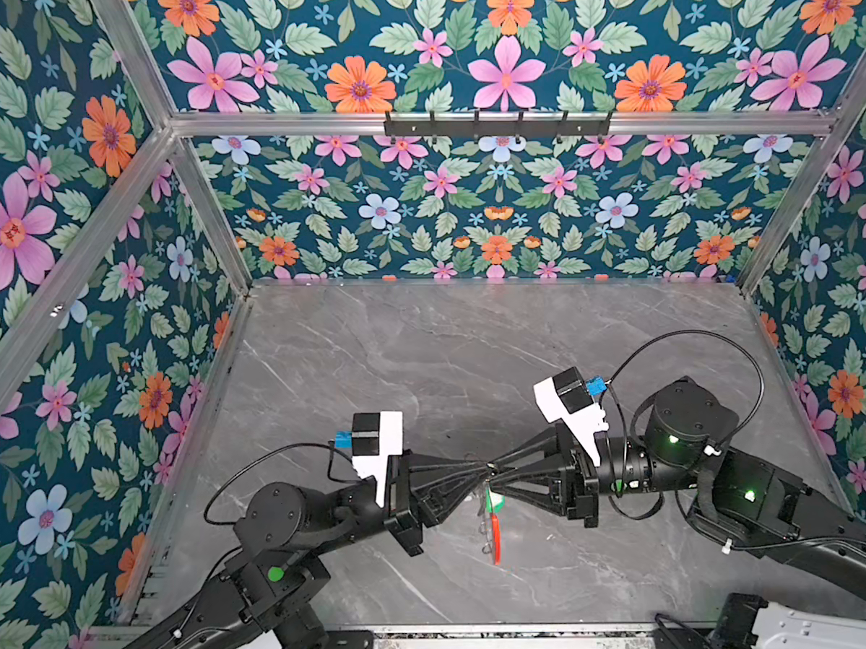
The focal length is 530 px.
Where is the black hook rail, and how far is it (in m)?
(565, 128), 0.932 m
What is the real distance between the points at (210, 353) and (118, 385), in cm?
28.7
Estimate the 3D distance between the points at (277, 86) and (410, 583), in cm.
85.3
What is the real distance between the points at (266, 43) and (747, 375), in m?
1.07
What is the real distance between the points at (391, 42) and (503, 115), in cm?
22.7
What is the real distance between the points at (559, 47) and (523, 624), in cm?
90.8
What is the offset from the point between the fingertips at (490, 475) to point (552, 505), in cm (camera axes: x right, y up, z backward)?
6.1, -2.5, 1.9
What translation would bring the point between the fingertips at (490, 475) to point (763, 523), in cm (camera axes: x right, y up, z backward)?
23.6, -2.0, 7.9
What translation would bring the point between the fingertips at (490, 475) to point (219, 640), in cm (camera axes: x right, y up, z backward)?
-25.1, -13.7, 5.5
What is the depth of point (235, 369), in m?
1.09
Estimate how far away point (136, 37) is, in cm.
83.8
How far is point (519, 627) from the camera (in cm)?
78.6
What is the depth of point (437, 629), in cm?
78.2
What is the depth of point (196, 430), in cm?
104.6
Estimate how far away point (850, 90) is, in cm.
90.4
